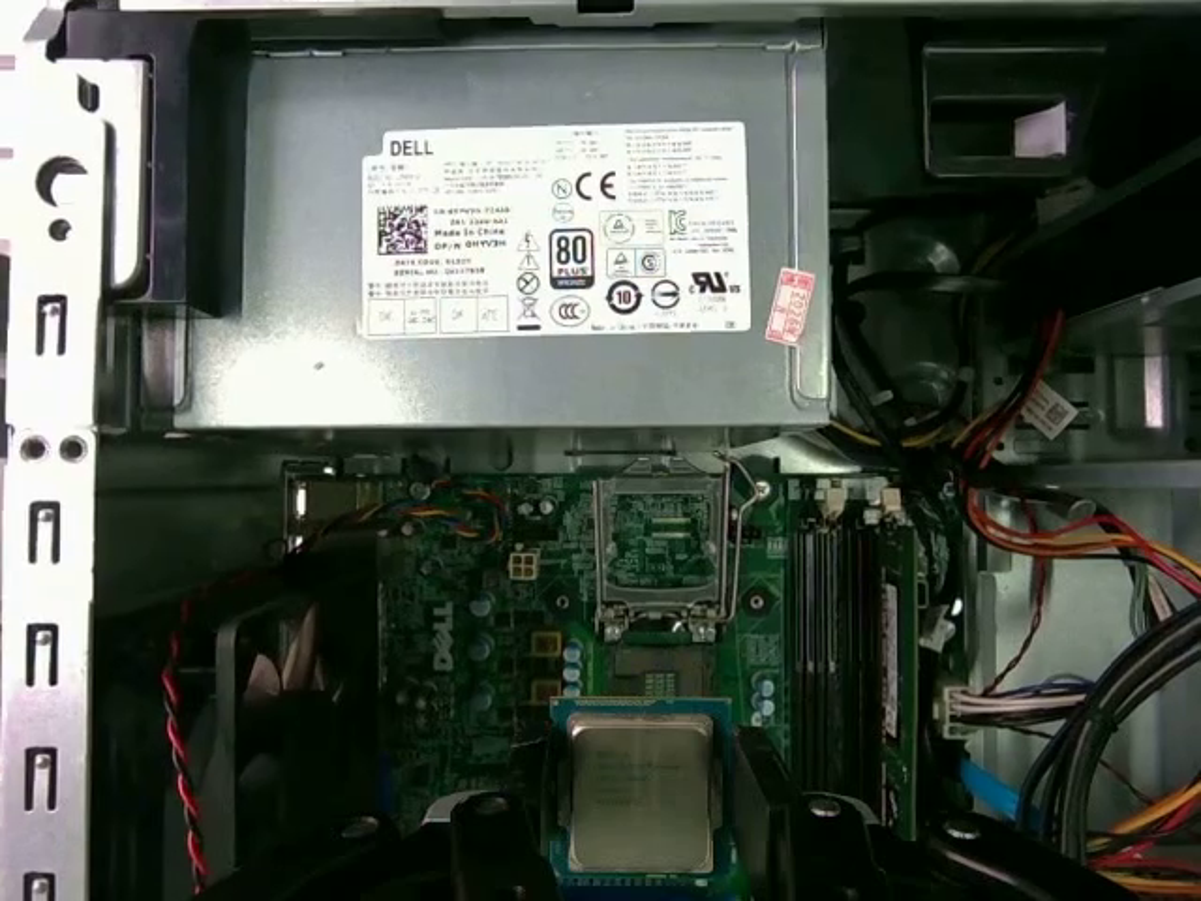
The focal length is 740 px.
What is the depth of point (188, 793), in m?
0.14
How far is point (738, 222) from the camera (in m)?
0.15
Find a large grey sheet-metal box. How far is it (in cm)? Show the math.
Pixel: (286, 361)
Edges: (247, 230), (827, 226)
Size in pixels = sqrt((827 - 247)^2 + (230 - 226)^2) = 580 px
Actual size ≈ 11.7 cm
Depth = focal length * actual size / size in pixels = 740 * 11.7 / 580 = 14.9 cm
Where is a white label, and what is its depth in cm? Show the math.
Pixel: (556, 229)
Edges: (363, 233), (746, 227)
Size in pixels = sqrt((746 - 363)^2 + (233 - 227)^2) = 383 px
Actual size ≈ 7.7 cm
Depth = focal length * actual size / size in pixels = 740 * 7.7 / 383 = 14.9 cm
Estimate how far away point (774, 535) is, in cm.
28.7
